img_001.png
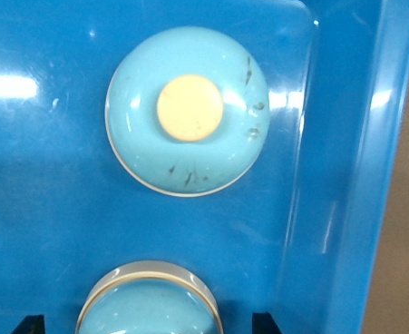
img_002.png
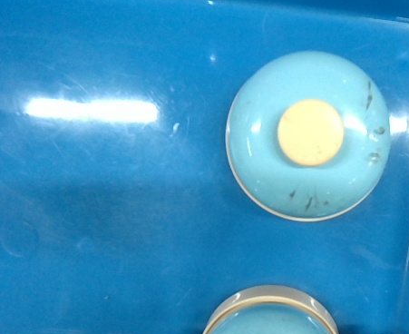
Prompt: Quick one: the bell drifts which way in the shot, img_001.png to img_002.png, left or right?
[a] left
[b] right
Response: b

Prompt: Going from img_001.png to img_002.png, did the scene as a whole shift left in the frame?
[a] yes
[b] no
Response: b

